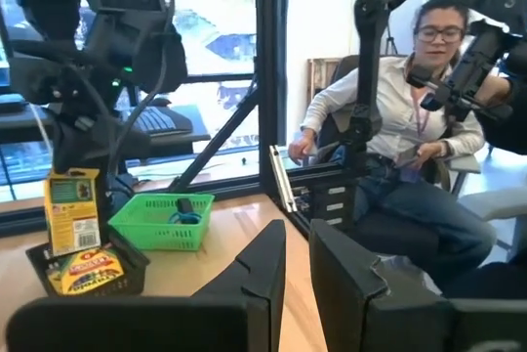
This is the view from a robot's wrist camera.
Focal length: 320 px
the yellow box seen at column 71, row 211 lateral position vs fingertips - 27 cm left
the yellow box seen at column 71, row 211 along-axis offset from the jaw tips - 28 cm
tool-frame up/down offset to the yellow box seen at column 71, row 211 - 13 cm down
